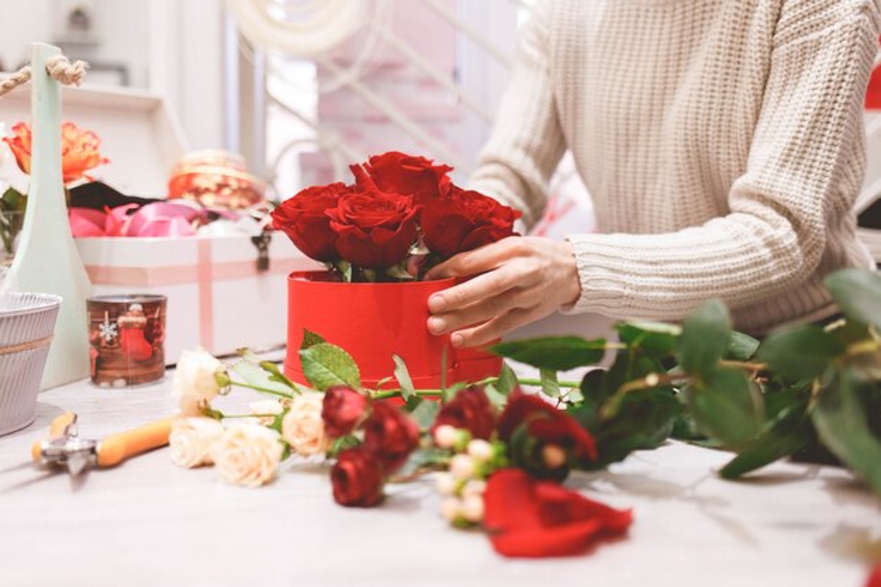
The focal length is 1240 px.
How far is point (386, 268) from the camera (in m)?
1.078
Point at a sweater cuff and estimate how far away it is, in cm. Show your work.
Location: (597, 278)
Endpoints: (587, 235), (608, 316)
Apparent size = √((608 − 587)² + (316 − 235)²) = 84 px
Real size ≈ 8.5 cm
Distance = focal length × real size / apparent size = 1240 × 8.5 / 84 = 125.5 cm
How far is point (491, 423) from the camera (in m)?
0.876
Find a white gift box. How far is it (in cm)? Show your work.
Location: (200, 286)
Endpoints: (85, 261), (284, 306)
Apparent size = √((284 − 85)² + (306 − 261)²) = 204 px
Real size ≈ 23.8 cm
Distance = focal length × real size / apparent size = 1240 × 23.8 / 204 = 144.7 cm
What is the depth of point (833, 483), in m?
0.933
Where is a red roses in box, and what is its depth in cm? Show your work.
Location: (393, 220)
Endpoints: (275, 225), (520, 214)
Apparent size = √((520 − 275)² + (225 − 214)²) = 245 px
Real size ≈ 21.1 cm
Distance = focal length × real size / apparent size = 1240 × 21.1 / 245 = 106.8 cm
